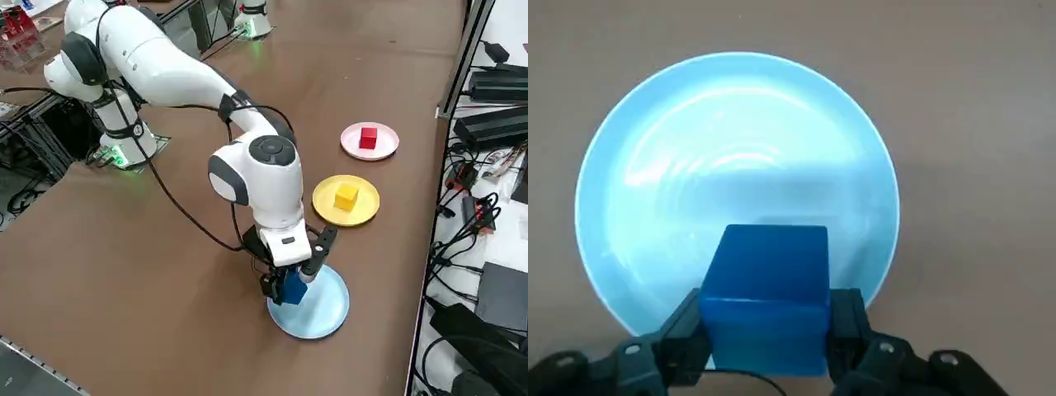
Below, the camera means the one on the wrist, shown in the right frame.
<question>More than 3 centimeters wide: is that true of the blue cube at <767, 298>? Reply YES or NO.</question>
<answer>YES.</answer>
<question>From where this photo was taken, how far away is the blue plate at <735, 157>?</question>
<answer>Approx. 19.9 centimeters.</answer>
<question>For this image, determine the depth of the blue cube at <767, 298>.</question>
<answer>Approx. 11.0 centimeters.</answer>
